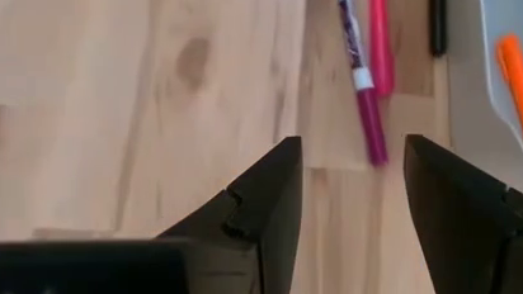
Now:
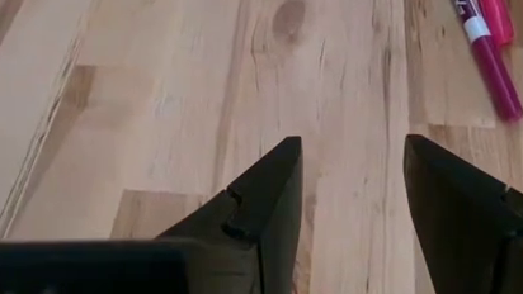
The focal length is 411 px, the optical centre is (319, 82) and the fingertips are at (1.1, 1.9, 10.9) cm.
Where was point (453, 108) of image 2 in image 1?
[332, 153]
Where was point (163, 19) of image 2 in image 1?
[69, 58]
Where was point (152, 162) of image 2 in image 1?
[59, 203]
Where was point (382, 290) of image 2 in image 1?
out of view
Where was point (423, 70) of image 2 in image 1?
[311, 115]
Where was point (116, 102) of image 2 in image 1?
[25, 143]
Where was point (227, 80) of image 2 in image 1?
[131, 124]
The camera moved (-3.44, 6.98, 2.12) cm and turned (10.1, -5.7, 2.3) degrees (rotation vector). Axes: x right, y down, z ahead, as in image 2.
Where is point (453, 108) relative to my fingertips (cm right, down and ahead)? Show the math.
In image 1: (332, 153)
Lens distortion: small
With the camera's turn undone = (332, 153) rotated by (-10.1, 5.7, -2.3) degrees = (379, 230)
Parallax in y = 230 - 108 = 122 px
Pixels from centre = 230 - 82 = 148 px
Depth = (focal length × move down - pixels from centre × move ahead) / parallax = (411 × 6.98 - 148 × 2.12) / 122 = (2868.78 - 313.76) / 122 = 2555.02 / 122 = 20.9 cm
Right of the camera = (x - centre x) × depth / focal length = (453 - 319) × 20.9 / 411 = 6.8 cm
Down from the camera = (y - centre y) × depth / focal length = (108 - 82) × 20.9 / 411 = 1.3 cm
Offset = (right, down, depth) - fingertips = (6.8, 1.3, 20.9) - (1.1, 1.9, 10.9) = (5.7, -0.6, 10.0) cm
Between the fingers? no
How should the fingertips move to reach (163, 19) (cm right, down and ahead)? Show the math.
In image 1: (69, 58)
Lens distortion: small
With the camera's turn undone = (69, 58) rotated by (-10.1, 5.7, -2.3) degrees = (121, 139)
Parallax in y = 139 - 19 = 120 px
Pixels from centre = 139 - 82 = 57 px
Depth = (focal length × move down - pixels from centre × move ahead) / parallax = (411 × 6.98 - 57 × 2.12) / 120 = (2868.78 - 120.84) / 120 = 2747.94 / 120 = 22.9 cm
Right of the camera = (x - centre x) × depth / focal length = (163 - 319) × 22.9 / 411 = -8.7 cm
Down from the camera = (y - centre y) × depth / focal length = (19 - 82) × 22.9 / 411 = -3.5 cm
Offset = (right, down, depth) - fingertips = (-8.7, -3.5, 22.9) - (1.1, 1.9, 10.9) = (-9.8, -5.4, 12.0) cm
Between the fingers? no
